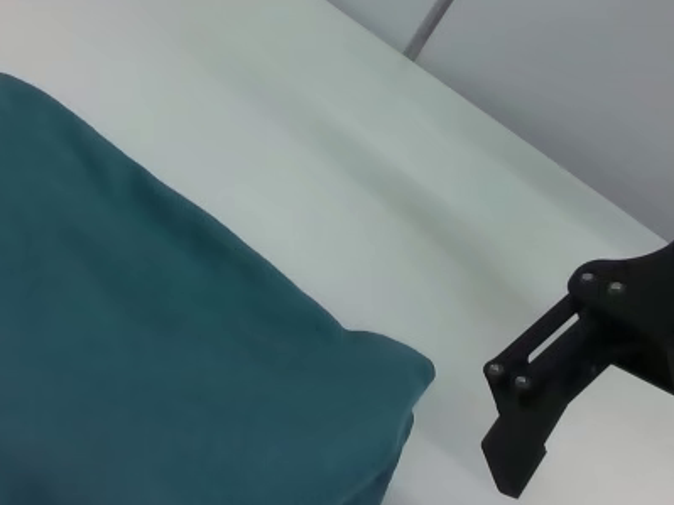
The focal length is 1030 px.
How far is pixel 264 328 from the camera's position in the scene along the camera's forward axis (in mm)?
409

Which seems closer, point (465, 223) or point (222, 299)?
point (222, 299)

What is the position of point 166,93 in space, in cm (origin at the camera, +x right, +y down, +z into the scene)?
(-8.9, -8.3, 53.2)

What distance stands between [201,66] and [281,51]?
9.9cm

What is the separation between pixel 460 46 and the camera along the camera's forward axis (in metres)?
0.796

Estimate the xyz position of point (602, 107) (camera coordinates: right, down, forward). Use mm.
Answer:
(196, -108, 775)

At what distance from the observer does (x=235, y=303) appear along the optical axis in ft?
1.348

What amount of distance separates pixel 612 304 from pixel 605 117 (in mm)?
531

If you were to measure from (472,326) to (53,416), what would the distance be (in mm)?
248

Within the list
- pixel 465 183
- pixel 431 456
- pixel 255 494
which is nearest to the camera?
pixel 255 494

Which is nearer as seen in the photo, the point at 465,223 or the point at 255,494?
the point at 255,494

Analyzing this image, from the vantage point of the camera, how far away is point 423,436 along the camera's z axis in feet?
1.365

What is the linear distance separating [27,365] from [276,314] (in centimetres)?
11.9

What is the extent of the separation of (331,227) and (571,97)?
13.31 inches

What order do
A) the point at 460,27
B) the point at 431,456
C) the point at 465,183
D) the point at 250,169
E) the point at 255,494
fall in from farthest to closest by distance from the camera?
the point at 460,27 > the point at 465,183 > the point at 250,169 > the point at 431,456 > the point at 255,494

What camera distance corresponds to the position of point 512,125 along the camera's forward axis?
80.3 cm

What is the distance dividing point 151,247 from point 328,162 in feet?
0.598

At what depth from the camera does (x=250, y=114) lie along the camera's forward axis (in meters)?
0.567

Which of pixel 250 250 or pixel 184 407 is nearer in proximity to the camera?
pixel 184 407

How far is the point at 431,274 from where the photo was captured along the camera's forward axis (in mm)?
532

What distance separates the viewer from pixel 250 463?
1.133ft

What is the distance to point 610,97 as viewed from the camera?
771mm

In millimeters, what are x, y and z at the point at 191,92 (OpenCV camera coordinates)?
(-78, -87, 550)
